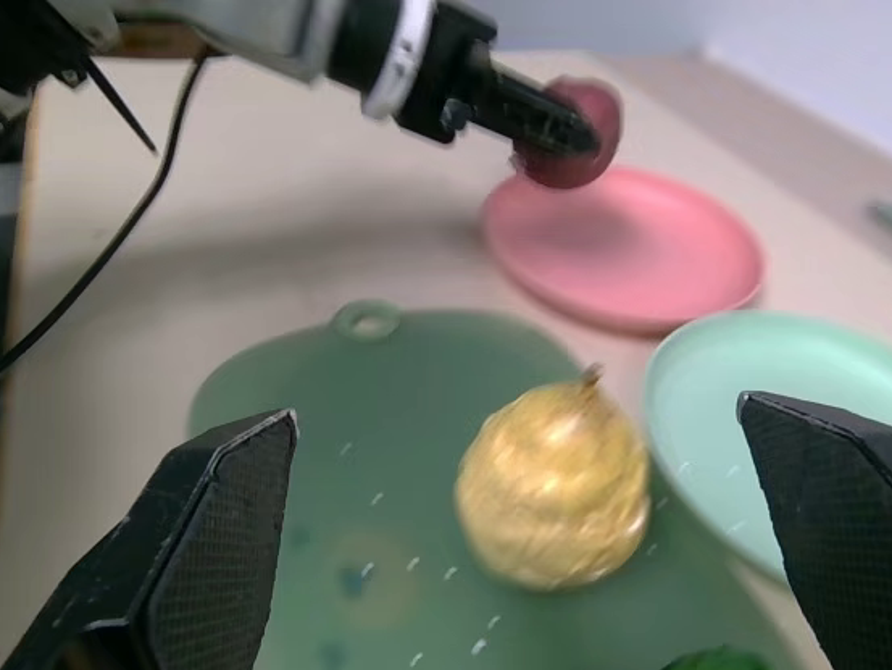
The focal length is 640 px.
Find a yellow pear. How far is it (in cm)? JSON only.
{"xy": [552, 477], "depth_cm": 21.7}
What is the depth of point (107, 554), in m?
0.06
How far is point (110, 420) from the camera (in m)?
0.30
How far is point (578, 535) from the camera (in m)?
0.22
